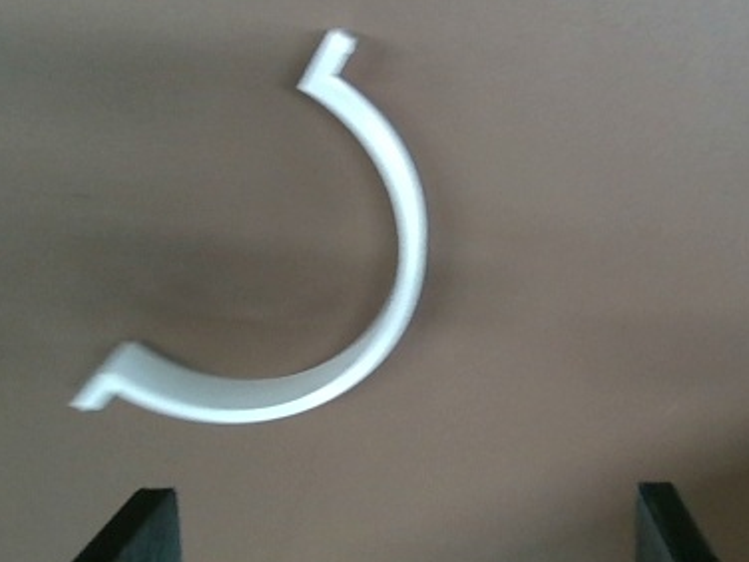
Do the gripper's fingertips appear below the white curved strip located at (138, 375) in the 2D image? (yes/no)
Yes
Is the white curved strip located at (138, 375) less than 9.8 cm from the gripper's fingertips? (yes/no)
No
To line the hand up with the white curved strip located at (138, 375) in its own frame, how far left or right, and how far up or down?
Left 12.8 cm / down 2.3 cm
